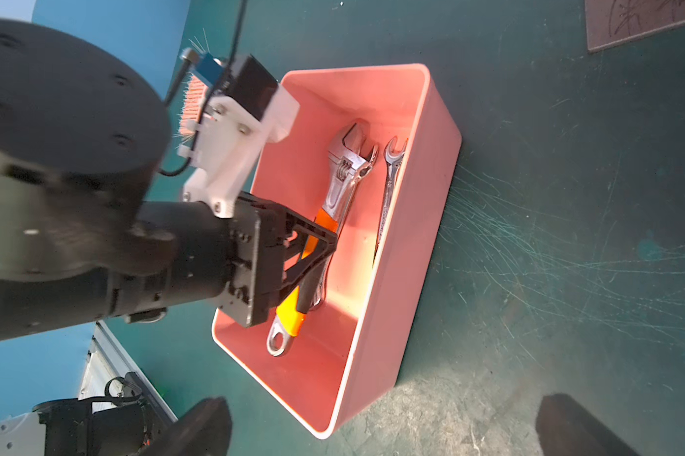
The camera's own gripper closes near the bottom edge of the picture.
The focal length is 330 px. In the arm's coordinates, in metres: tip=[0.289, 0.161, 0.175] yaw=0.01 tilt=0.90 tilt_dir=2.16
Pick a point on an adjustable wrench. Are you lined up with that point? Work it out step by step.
Adjustable wrench: pixel (344, 168)
Where the gripper would land if lowered straight down: (511, 372)
Error right in the picture ≈ -0.134 m
Error up in the picture ≈ 0.169 m
Picture right, in the arm's axes = (cos(yaw), sin(yaw)) = (cos(0.01), sin(0.01)) = (1.000, 0.010)
Picture up, in the arm's axes = (-sin(yaw), cos(yaw)) = (-0.010, 1.000)
Move = error right × picture right + error up × picture up = -0.134 × (1.000, 0.010) + 0.169 × (-0.010, 1.000) = (-0.136, 0.168) m
Target = tip + move = (0.289, 0.161) + (-0.136, 0.168) = (0.153, 0.329) m
Length of the move = √((-0.136)² + 0.168²) = 0.216 m
Lined up (within 0.02 m)? 0.216 ≥ 0.02, so no
